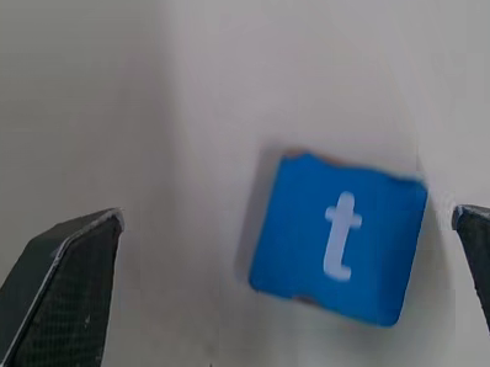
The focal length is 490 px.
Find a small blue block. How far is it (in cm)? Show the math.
Pixel: (344, 224)
Edge pixels: (265, 219), (413, 256)
Size in the image = sqrt((413 - 265)^2 + (256 - 219)^2) = 153 px
Physical size: about 3.2 cm
Distance from the camera = focal length * physical size / size in the image = 490 * 3.2 / 153 = 10.2 cm
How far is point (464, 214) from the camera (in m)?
0.094
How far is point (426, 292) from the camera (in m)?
0.109
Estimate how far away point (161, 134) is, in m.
0.118
